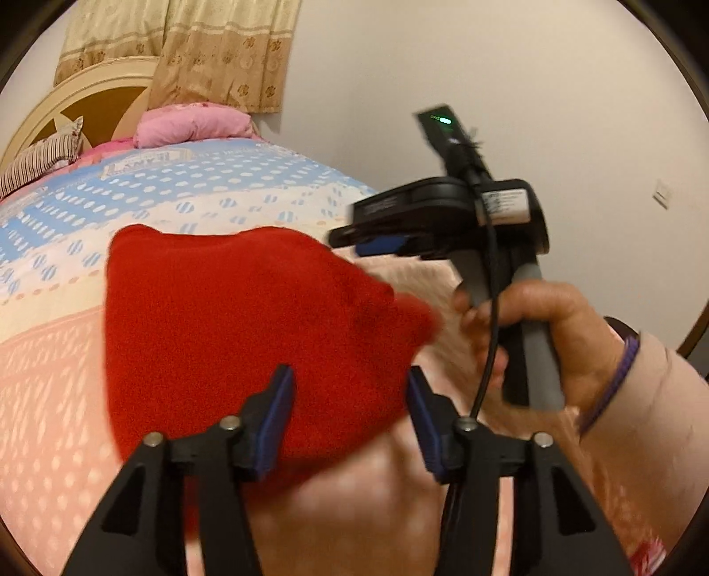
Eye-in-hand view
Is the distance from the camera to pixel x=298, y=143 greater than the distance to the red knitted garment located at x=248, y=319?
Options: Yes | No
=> Yes
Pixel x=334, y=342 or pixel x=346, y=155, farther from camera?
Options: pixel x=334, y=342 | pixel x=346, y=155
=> pixel x=346, y=155
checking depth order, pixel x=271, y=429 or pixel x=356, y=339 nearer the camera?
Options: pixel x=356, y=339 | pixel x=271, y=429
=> pixel x=271, y=429
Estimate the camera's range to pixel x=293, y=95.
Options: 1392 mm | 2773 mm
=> 1392 mm
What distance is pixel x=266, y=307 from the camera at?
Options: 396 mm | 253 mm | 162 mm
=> 162 mm
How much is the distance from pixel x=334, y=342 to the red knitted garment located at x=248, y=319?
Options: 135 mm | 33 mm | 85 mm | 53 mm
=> 53 mm
